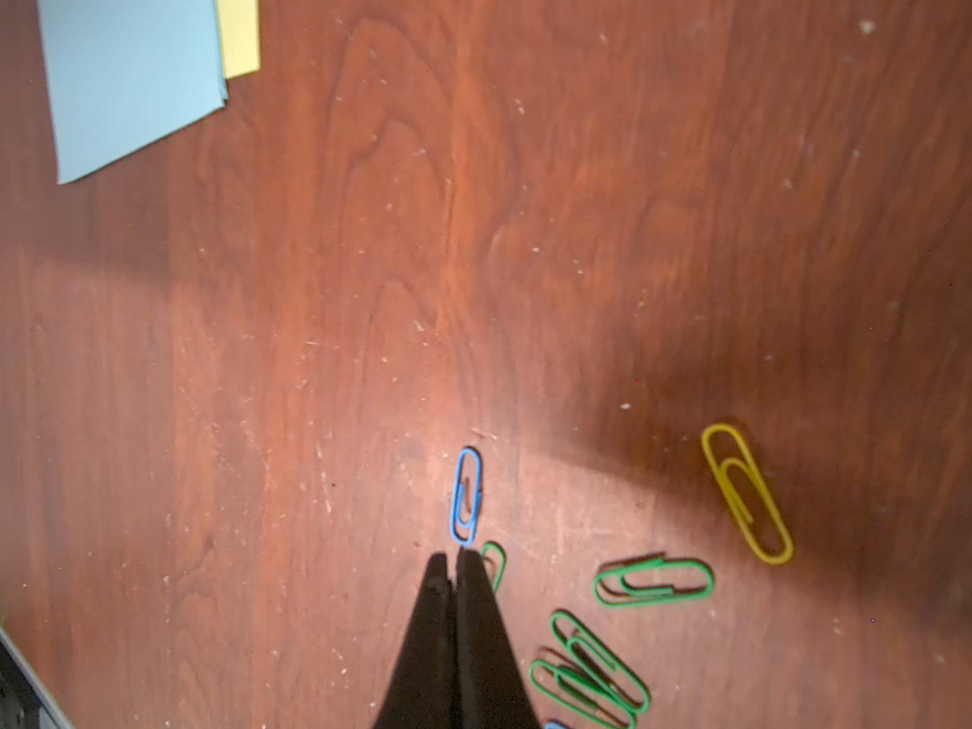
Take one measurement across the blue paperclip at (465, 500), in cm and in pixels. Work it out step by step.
Actual size ~ 2.8 cm
Edges: (459, 544), (474, 449)
Size in pixels = sqrt((474 - 459)**2 + (544 - 449)**2) = 96 px
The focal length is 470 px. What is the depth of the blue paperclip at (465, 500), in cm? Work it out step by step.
Depth = focal length * actual size / size in pixels = 470 * 2.8 / 96 = 13.7 cm
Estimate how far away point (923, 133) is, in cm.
8.1
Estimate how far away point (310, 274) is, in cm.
16.3
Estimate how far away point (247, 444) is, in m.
0.192
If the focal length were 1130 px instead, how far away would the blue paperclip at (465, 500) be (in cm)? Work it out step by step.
Depth = focal length * actual size / size in pixels = 1130 * 2.8 / 96 = 33.0 cm
